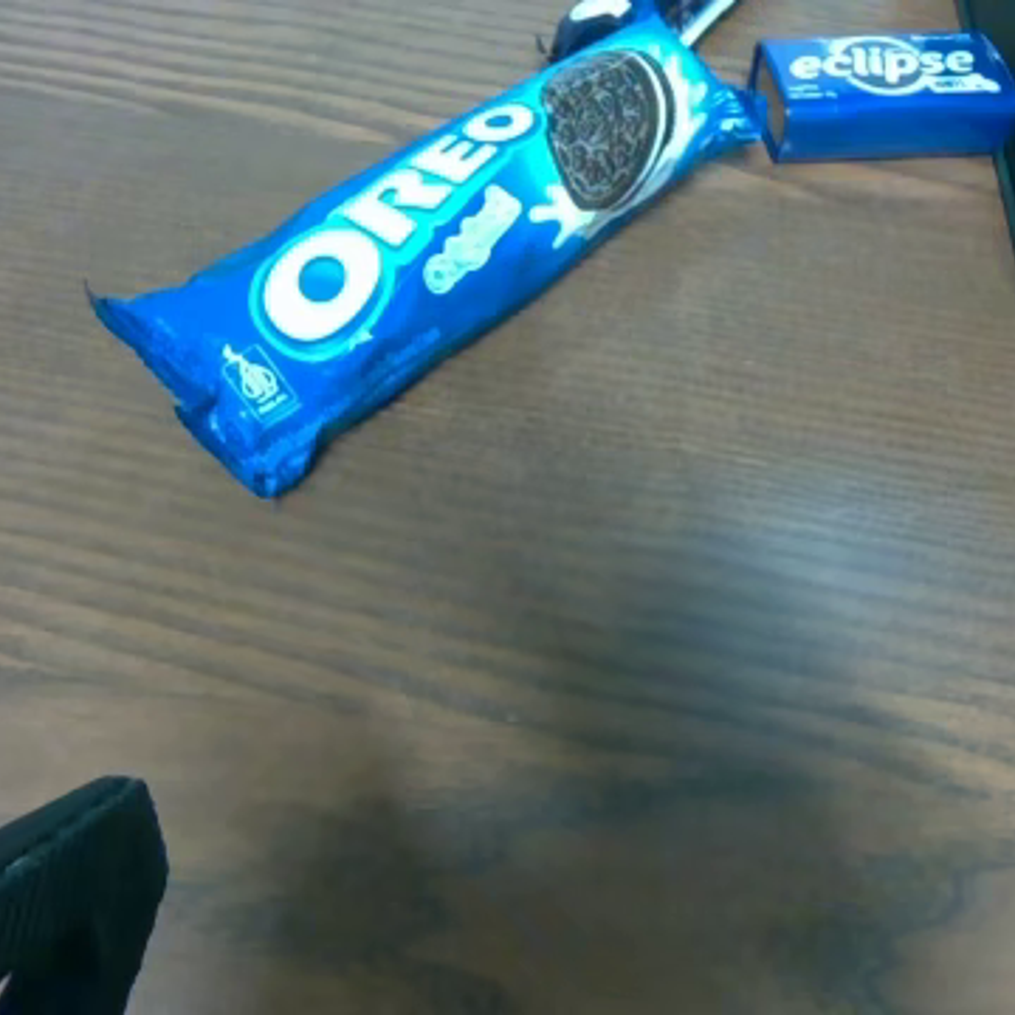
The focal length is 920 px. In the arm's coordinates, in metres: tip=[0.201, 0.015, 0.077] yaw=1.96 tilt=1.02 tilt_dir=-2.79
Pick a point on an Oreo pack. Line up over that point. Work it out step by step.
Oreo pack: at (421, 257)
Where the gripper would land: (555, 944)
Offset right in the image ≈ -0.036 m
Offset up in the image ≈ 0.139 m
Image right, in the arm's axes = (cos(yaw), sin(yaw)) = (cos(1.96), sin(1.96)) = (-0.379, 0.925)
Image up, in the arm's axes = (-sin(yaw), cos(yaw)) = (-0.925, -0.379)
Move = offset right × image right + offset up × image up = -0.036 × (-0.379, 0.925) + 0.139 × (-0.925, -0.379) = (-0.115, -0.086) m
Goal = tip + move = (0.201, 0.015) + (-0.115, -0.086) = (0.086, -0.071) m
Length of the move = √((-0.115)² + (-0.086)²) = 0.144 m
Lined up already (within 0.02 m)? 0.144 ≥ 0.02, so no
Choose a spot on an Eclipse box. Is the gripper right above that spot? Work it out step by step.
Eclipse box: at (889, 94)
Where the gripper would land: (555, 944)
Offset right in the image ≈ 0.094 m
Offset up in the image ≈ 0.233 m
Image right, in the arm's axes = (cos(yaw), sin(yaw)) = (cos(1.96), sin(1.96)) = (-0.379, 0.925)
Image up, in the arm's axes = (-sin(yaw), cos(yaw)) = (-0.925, -0.379)
Move = offset right × image right + offset up × image up = 0.094 × (-0.379, 0.925) + 0.233 × (-0.925, -0.379) = (-0.251, -0.001) m
Goal = tip + move = (0.201, 0.015) + (-0.251, -0.001) = (-0.050, 0.014) m
Length of the move = √((-0.251)² + (-0.001)²) = 0.251 m
Lined up (within 0.02 m)? 0.251 ≥ 0.02, so no
